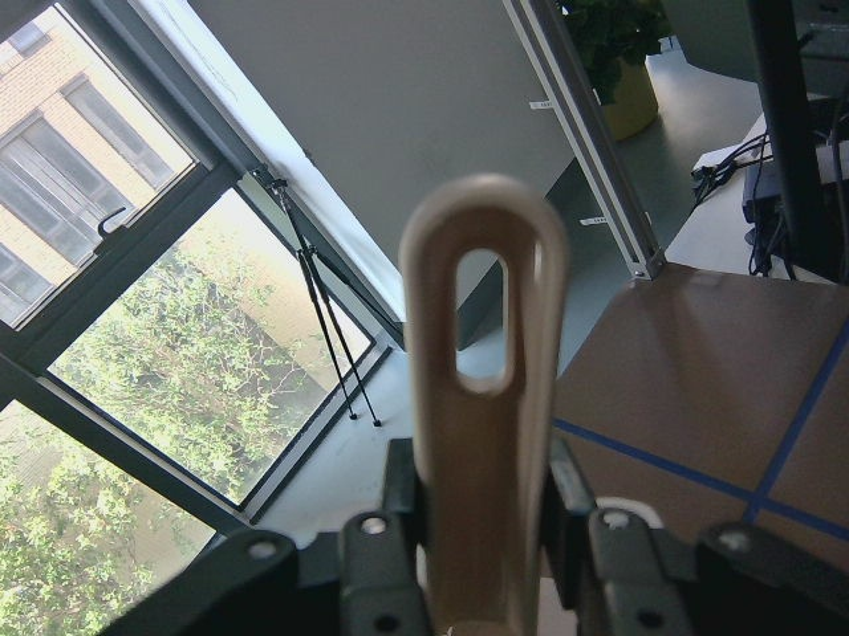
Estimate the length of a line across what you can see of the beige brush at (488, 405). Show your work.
True size ≈ 2.8 cm
Opposite edges: (415, 405), (549, 405)
Apparent size = 549 − 415 = 134 px
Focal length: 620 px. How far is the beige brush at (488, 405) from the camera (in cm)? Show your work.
Distance = focal length × true size / apparent size = 620 × 2.8 / 134 = 13.0 cm
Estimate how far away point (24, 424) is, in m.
1.608
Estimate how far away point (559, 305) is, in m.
0.117
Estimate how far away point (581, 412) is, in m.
0.644
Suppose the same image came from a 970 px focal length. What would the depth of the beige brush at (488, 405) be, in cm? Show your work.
Distance = focal length × true size / apparent size = 970 × 2.8 / 134 = 20.3 cm
